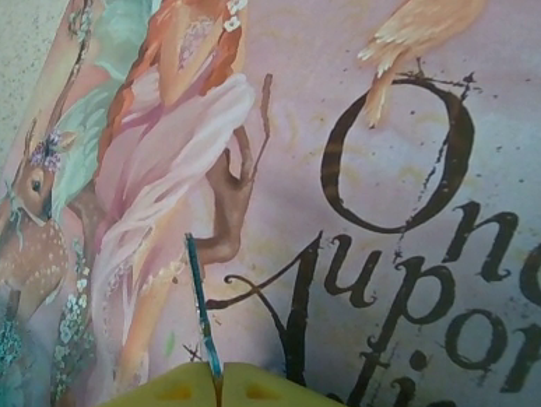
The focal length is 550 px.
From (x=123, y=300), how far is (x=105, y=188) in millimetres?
31

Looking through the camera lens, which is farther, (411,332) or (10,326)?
(10,326)

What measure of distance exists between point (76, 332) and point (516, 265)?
10.5 centimetres

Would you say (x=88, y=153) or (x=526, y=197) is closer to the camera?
(x=526, y=197)

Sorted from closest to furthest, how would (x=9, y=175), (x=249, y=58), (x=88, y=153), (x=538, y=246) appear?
(x=538, y=246) < (x=249, y=58) < (x=88, y=153) < (x=9, y=175)

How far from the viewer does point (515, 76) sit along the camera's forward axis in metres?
0.083

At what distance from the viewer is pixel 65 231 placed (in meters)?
0.149

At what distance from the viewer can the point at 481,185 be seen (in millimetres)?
83

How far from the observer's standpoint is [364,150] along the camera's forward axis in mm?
96

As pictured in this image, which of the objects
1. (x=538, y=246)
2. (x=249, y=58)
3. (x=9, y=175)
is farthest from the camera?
(x=9, y=175)

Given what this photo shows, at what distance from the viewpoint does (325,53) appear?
0.106 metres

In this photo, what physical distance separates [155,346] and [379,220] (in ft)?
0.190

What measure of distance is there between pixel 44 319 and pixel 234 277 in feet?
0.229

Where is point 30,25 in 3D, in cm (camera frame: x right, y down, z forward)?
(-18.2, -13.5, 39.4)

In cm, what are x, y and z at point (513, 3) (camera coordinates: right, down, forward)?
(3.6, -3.0, 8.5)

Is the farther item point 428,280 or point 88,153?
point 88,153

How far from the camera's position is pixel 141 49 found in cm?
14.3

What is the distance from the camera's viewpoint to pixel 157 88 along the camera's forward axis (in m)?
0.135

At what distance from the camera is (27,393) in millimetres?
147

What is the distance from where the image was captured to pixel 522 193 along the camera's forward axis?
79 mm

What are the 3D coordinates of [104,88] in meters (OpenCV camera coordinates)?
(-0.047, -0.032, 0.150)

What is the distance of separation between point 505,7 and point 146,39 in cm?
9.0

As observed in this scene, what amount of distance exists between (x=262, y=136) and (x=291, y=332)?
0.128 feet
